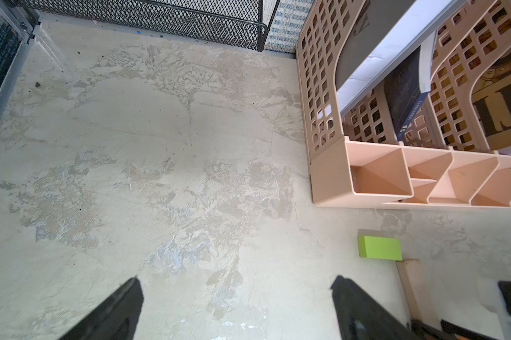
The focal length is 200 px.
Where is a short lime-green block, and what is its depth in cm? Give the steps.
Location: (376, 247)
Opposite edges: (358, 246), (400, 249)
Span in the image = √((400 - 358)² + (249 - 246)²) = 42 px
Real span ≈ 6.4 cm
Distance = focal length · real span / span in the image = 200 · 6.4 / 42 = 30.5 cm
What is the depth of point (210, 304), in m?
0.252
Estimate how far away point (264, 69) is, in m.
0.375
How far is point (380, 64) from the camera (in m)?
0.234
